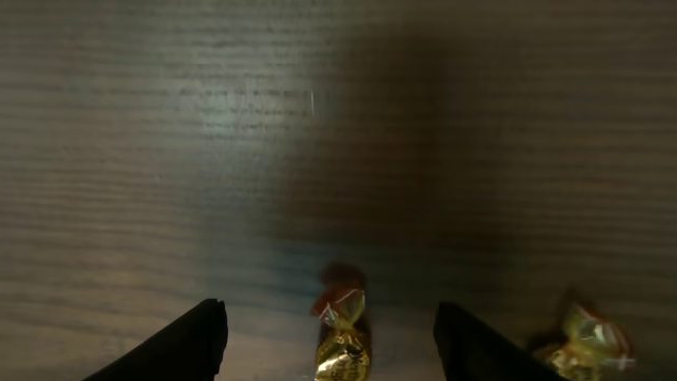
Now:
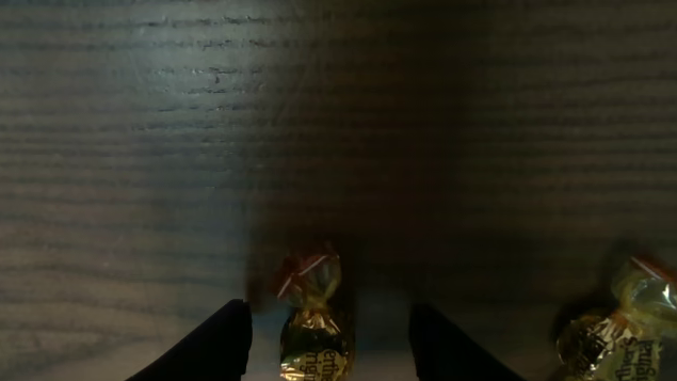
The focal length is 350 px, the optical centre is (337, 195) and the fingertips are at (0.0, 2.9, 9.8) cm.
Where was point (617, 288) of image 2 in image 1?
[565, 327]
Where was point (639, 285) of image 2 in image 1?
[580, 325]
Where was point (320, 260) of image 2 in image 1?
[351, 293]
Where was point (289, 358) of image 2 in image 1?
[323, 366]
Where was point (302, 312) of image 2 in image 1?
[334, 331]
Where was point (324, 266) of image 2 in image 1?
[353, 297]
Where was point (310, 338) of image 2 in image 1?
[341, 351]
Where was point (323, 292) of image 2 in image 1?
[351, 317]
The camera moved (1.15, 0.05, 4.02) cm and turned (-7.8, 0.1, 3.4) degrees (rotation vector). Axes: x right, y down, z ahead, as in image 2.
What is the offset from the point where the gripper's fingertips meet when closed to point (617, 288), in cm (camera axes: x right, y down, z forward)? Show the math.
In image 1: (565, 327)
Lens distortion: small
Corrected for the turn = (565, 327) rotated by (7.8, -0.1, -3.4) degrees = (561, 262)
Parallax in x = 561 - 617 = -56 px
Pixels from centre = 561 - 337 = 224 px
Depth = (focal length × move right - pixels from centre × move ahead) / parallax = (350 × 1.15 - 224 × 4.02) / (-56) = (402.5 - 900.48) / (-56) = -497.98 / (-56) = 8.9 cm
Right of the camera = (x - centre x) × depth / focal length = (617 - 337) × 8.9 / 350 = 7.1 cm
Down from the camera = (y - centre y) × depth / focal length = (288 - 195) × 8.9 / 350 = 2.4 cm
From the fingertips = (right, down, depth) - fingertips = (7.1, 2.4, 8.9) - (0.0, 2.9, 9.8) = (7.1, -0.5, -0.9) cm
Between the fingers? no
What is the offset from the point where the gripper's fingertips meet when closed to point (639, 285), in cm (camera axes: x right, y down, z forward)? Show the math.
In image 1: (580, 325)
Lens distortion: small
Corrected for the turn = (580, 325) rotated by (7.8, -0.1, -3.4) degrees = (576, 259)
Parallax in x = 576 - 639 = -63 px
Pixels from centre = 576 - 337 = 239 px
Depth = (focal length × move right - pixels from centre × move ahead) / parallax = (350 × 1.15 - 239 × 4.02) / (-63) = (402.5 - 960.78) / (-63) = -558.28 / (-63) = 8.9 cm
Right of the camera = (x - centre x) × depth / focal length = (639 - 337) × 8.9 / 350 = 7.7 cm
Down from the camera = (y - centre y) × depth / focal length = (285 - 195) × 8.9 / 350 = 2.3 cm
From the fingertips = (right, down, depth) - fingertips = (7.7, 2.3, 8.9) - (0.0, 2.9, 9.8) = (7.7, -0.6, -0.9) cm
Between the fingers? no
